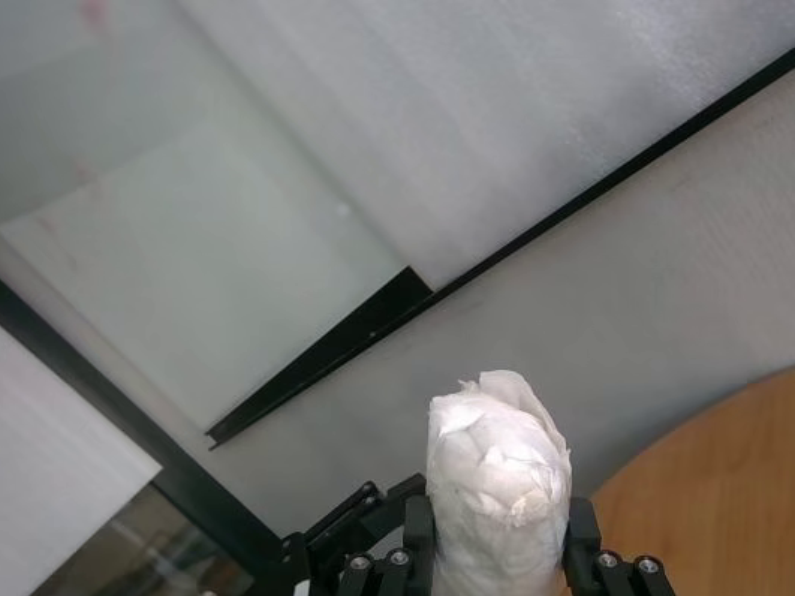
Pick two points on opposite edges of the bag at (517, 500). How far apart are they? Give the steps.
Physical size ≈ 3.5 cm
Endpoints: (432, 502), (570, 499)
Apparent size = √((570 − 432)² + (502 − 499)²) = 138 px
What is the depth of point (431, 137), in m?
0.567
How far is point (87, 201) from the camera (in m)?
1.116
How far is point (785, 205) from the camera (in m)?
0.458
